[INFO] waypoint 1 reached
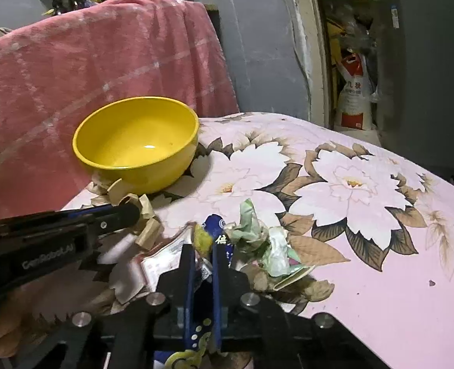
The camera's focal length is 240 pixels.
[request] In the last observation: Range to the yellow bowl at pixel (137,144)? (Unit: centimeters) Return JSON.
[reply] {"answer_cm": 29.4}
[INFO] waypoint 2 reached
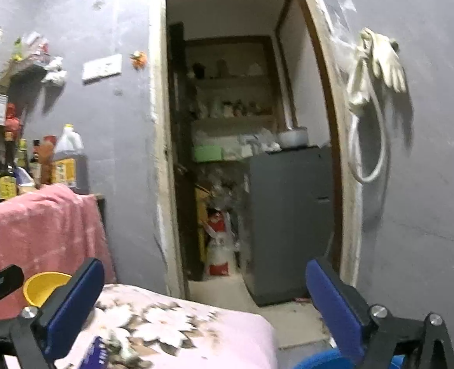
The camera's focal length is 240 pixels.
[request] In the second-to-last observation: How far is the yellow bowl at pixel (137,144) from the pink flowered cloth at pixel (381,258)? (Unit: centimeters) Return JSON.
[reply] {"answer_cm": 29.7}
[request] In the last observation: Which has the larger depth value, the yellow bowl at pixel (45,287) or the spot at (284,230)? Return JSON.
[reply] {"answer": "spot at (284,230)"}
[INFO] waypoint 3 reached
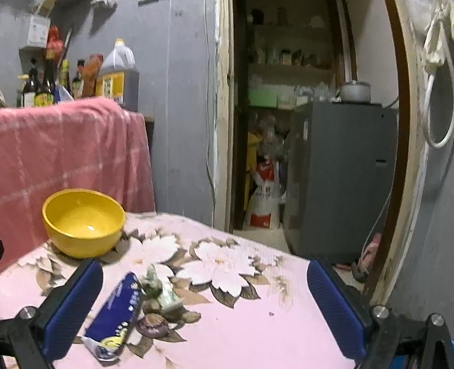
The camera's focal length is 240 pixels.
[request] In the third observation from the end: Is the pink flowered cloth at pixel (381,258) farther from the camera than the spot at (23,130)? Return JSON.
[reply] {"answer": false}
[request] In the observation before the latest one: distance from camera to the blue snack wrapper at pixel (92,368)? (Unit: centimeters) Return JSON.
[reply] {"answer_cm": 23.1}
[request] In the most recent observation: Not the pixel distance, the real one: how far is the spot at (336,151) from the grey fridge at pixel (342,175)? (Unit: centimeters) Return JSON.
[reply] {"answer_cm": 11.9}
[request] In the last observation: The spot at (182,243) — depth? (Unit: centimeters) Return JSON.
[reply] {"answer_cm": 36.5}
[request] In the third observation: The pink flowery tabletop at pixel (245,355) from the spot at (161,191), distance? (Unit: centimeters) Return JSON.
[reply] {"answer_cm": 66.7}
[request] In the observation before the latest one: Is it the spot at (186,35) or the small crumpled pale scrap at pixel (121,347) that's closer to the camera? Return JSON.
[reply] {"answer": "small crumpled pale scrap at pixel (121,347)"}
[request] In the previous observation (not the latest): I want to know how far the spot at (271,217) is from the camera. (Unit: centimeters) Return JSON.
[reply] {"answer_cm": 119.0}
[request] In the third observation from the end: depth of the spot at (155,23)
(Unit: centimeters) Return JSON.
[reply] {"answer_cm": 32.1}
